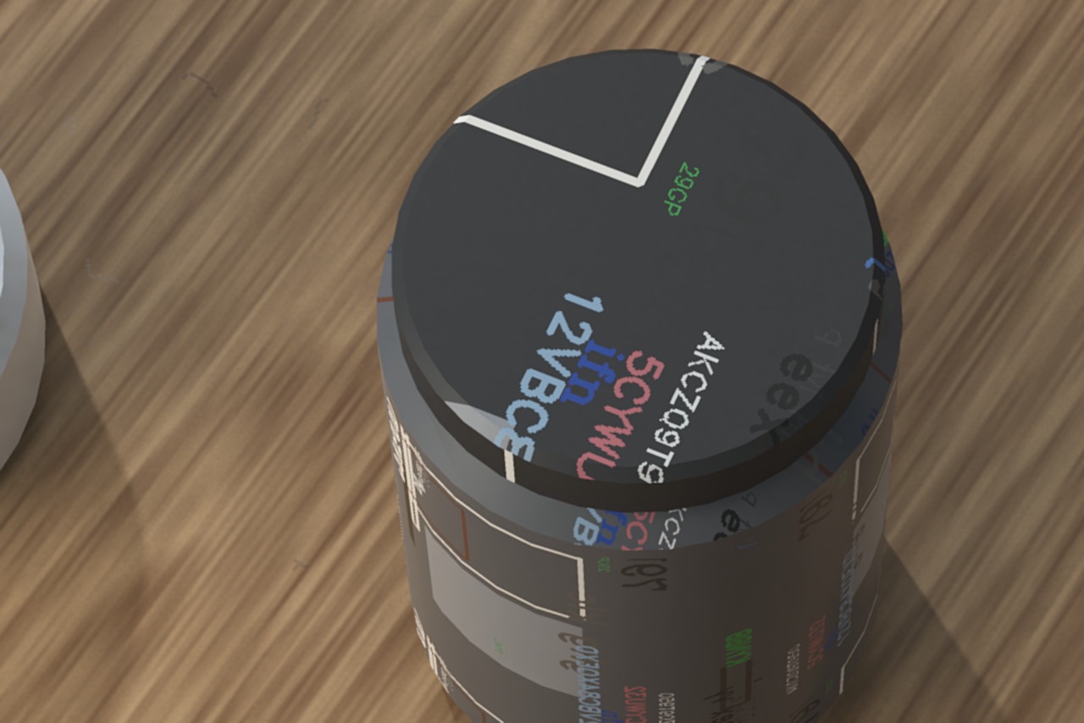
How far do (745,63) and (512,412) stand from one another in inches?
7.81

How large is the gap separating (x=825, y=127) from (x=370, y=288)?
0.525 feet

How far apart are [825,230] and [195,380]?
18.1 cm

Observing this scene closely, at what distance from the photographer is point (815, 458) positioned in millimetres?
764

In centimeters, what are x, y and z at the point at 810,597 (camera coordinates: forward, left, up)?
(80.3, -4.6, -4.1)

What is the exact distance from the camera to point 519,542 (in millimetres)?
769

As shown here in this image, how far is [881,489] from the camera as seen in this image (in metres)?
0.808

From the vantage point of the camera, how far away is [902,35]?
0.933 metres

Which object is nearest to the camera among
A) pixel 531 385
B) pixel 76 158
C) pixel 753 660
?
pixel 531 385

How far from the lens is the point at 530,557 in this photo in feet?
2.534

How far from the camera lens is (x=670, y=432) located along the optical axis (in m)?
0.748

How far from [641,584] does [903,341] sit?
0.145m

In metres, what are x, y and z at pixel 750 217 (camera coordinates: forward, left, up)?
(0.765, -0.034, 0.024)

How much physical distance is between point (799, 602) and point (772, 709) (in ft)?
0.134

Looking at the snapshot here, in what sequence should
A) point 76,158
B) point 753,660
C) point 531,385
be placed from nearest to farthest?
point 531,385 → point 753,660 → point 76,158

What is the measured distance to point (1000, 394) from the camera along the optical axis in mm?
895

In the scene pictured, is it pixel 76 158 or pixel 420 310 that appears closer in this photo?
pixel 420 310

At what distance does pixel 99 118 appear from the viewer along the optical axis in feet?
3.049

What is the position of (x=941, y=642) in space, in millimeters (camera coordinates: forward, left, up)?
(872, -75, -53)

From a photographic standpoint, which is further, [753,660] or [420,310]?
[753,660]

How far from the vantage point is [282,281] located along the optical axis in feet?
2.989

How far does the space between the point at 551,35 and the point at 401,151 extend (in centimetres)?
4.0
